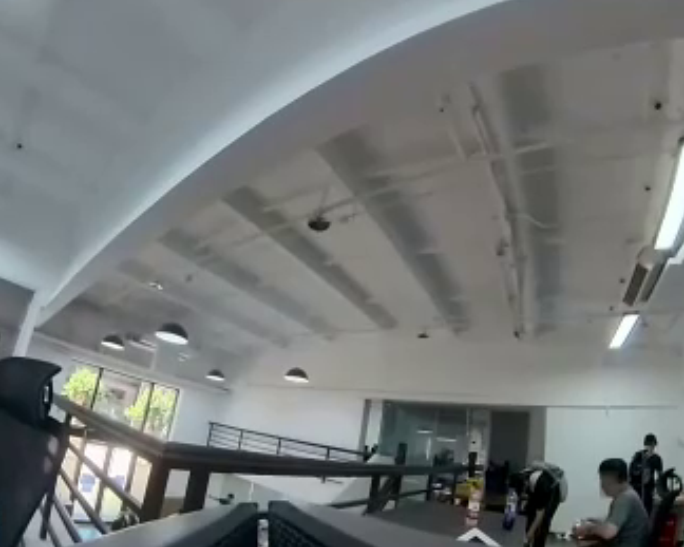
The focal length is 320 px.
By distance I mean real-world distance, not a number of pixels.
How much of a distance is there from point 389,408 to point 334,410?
1119 mm

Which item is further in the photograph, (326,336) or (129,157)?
(326,336)

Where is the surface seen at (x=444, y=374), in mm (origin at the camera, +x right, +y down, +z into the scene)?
(2008, 1851, 5976)

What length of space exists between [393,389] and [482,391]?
1.67m

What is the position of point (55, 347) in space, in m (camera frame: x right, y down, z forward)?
(-5.741, 1.245, 4.728)

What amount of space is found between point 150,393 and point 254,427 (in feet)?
8.22

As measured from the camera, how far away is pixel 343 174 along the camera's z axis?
3218 mm

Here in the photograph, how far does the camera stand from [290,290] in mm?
5982

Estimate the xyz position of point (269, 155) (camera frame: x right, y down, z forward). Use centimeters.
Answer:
(-27.8, -48.9, 129.1)

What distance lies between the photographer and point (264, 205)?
400.7 centimetres

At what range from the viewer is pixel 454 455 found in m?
5.35

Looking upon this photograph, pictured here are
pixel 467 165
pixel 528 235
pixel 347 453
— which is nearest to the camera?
pixel 467 165

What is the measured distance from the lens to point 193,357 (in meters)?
6.47

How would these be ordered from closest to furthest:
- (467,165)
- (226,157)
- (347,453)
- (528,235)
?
(226,157)
(467,165)
(528,235)
(347,453)

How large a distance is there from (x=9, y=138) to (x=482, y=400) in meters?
8.16

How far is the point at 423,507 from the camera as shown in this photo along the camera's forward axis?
183.7 centimetres

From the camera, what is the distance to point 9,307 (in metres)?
3.12

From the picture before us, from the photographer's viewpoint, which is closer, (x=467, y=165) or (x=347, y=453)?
(x=467, y=165)

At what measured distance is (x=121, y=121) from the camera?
9.026 ft

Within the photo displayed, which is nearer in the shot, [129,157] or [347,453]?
[129,157]

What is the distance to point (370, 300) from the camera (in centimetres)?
609.1

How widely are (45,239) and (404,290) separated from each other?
19.332ft

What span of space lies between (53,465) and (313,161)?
3.33 m
